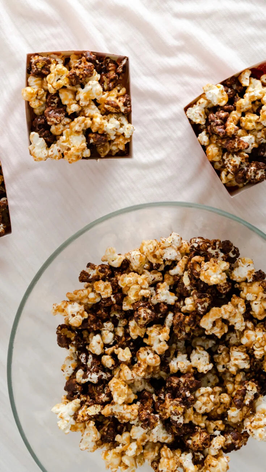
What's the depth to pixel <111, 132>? I'd say 68.9 centimeters.
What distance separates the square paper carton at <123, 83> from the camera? The camera is 71.6 centimeters from the square paper carton at <123, 83>.
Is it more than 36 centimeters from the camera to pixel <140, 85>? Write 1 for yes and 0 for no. 1
